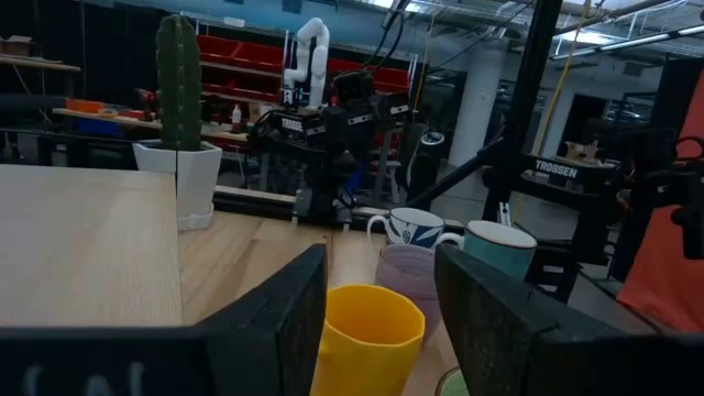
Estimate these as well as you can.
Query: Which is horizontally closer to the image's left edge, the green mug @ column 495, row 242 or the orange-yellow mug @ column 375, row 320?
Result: The orange-yellow mug.
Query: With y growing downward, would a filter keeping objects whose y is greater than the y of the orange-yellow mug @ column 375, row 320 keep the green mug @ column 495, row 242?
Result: No.
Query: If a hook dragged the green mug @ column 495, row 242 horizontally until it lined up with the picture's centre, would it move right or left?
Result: Left.
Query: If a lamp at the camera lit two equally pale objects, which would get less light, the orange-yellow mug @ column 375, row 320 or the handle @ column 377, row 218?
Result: The handle.
